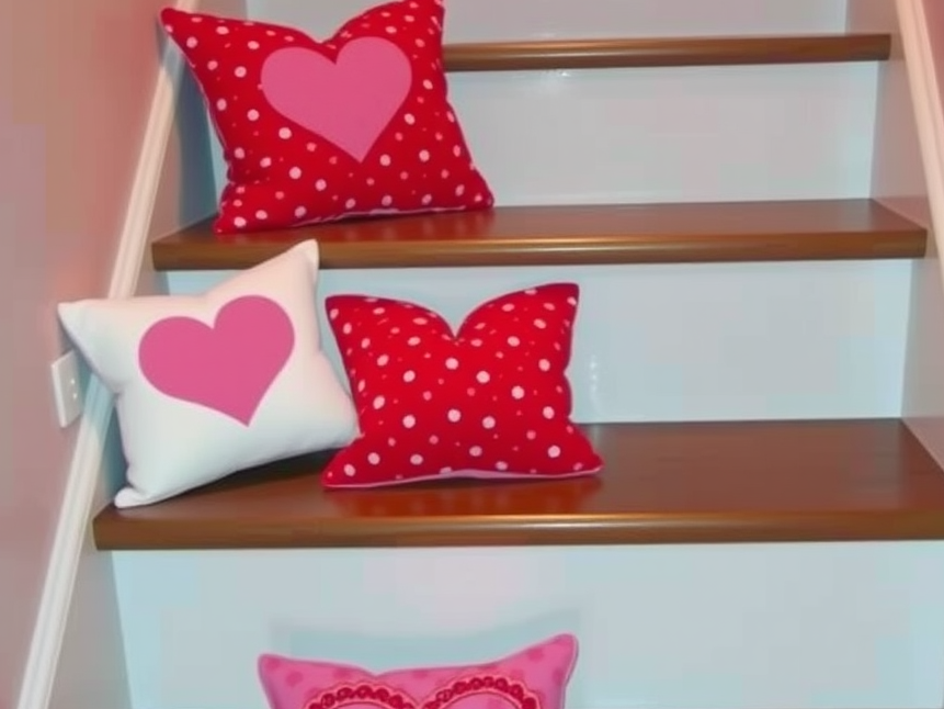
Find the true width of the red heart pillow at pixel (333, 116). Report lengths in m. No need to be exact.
About 0.35 m

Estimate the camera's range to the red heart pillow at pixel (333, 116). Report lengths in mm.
About 2027 mm

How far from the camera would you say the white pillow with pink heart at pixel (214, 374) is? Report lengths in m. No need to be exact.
About 1.81 m

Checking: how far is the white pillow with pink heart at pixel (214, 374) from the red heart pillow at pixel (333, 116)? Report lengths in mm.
About 391 mm

